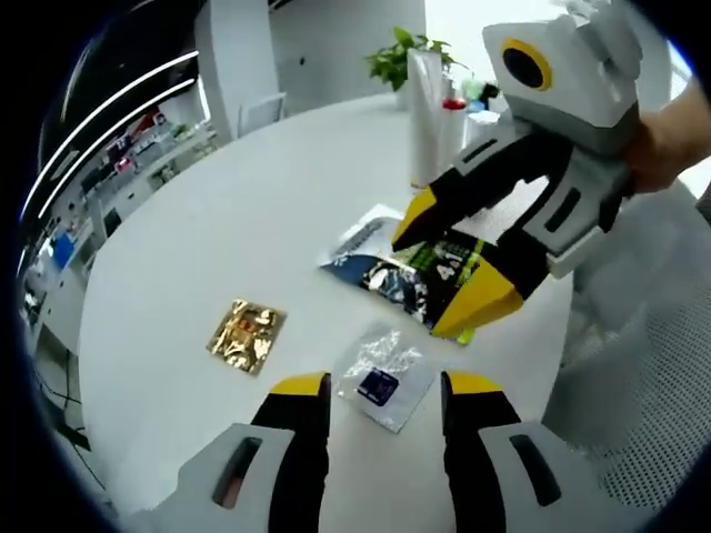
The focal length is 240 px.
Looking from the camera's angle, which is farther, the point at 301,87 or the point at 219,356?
the point at 301,87

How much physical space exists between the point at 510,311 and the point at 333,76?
3.015 meters

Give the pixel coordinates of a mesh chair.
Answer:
(644, 378)

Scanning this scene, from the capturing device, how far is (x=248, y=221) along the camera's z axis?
29.9 cm

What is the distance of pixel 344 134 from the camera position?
1.787 feet

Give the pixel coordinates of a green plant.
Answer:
(401,56)

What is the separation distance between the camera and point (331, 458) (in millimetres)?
117

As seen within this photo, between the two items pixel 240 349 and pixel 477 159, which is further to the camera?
pixel 240 349

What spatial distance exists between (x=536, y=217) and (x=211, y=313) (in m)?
0.278

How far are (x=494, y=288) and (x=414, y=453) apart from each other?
4.51 inches

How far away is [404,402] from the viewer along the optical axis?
5.56 inches

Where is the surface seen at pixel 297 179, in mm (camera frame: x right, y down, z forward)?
(-142, -164, 372)

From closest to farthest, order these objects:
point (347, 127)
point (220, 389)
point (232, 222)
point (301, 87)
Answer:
point (220, 389) < point (232, 222) < point (347, 127) < point (301, 87)

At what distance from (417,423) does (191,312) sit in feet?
0.818

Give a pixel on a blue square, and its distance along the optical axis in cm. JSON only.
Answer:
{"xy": [381, 381], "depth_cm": 15.1}

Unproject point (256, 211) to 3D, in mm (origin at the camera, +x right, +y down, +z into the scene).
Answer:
(-186, -93, 315)

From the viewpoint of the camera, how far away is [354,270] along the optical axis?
21.8 cm

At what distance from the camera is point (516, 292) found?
0.089 meters

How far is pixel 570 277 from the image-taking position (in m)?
0.194

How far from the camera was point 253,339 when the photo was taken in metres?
0.178

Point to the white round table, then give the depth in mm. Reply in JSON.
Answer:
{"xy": [222, 222], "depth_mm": 308}
